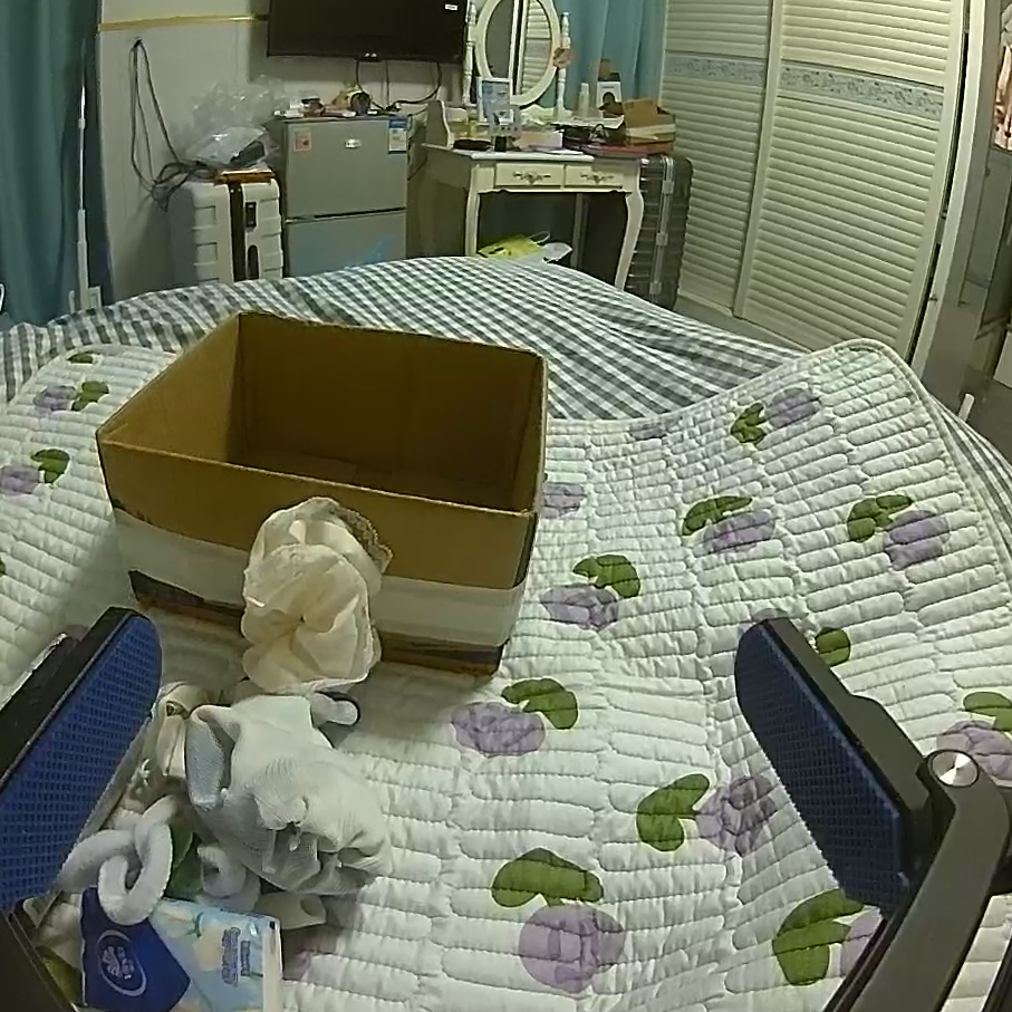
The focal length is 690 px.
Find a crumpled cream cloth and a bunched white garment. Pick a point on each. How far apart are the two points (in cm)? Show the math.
Crumpled cream cloth: at (306, 597), depth ≈ 27.5 cm
Bunched white garment: at (287, 773), depth ≈ 21.7 cm
Gap in the image plane ≈ 5.2 cm
Depth gap = 27.5 - 21.7 = 5.8 cm
Straight-line distance = √(gap in the image plane² + depth gap²) = √(5.2² + 5.8²) = 7.8 cm
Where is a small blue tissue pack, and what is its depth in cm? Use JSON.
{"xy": [186, 969], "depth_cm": 15.9}
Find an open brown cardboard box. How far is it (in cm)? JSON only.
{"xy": [331, 439], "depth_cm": 48.6}
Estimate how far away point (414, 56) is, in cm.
217.6
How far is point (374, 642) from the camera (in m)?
0.33
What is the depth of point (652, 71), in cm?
261.5
